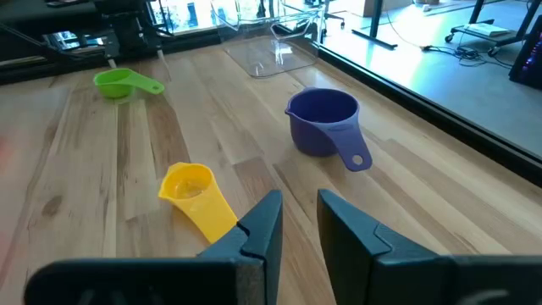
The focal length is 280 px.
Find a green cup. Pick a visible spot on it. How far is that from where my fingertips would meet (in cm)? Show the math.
Where the fingertips would meet: pixel (303, 199), depth ≈ 10.9 cm
Green cup: pixel (115, 81), depth ≈ 47.2 cm
Forward = object depth − fingertip depth = 47.2 − 10.9 = 36.3 cm
Right of the fingertips ≈ -28.9 cm
Down from the fingertips ≈ -14.2 cm
Total distance = √(forward² + right² + down²) = √(36.3² + (-28.9)² + (-14.2)²) = 48.5 cm
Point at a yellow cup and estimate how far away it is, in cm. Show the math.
Position in the image: (189, 189)
Edge pixels: (186, 214), (215, 181)
Span in the image = √((215 − 186)² + (214 − 181)²) = 44 px
Physical span ≈ 4.4 cm
Depth = focal length × physical span ÷ span in the image = 280 × 4.4 ÷ 44 = 28.0 cm
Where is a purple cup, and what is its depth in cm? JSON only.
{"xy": [323, 110], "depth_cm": 36.5}
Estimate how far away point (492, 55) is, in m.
2.60
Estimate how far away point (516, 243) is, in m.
0.24
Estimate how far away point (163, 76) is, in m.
0.56
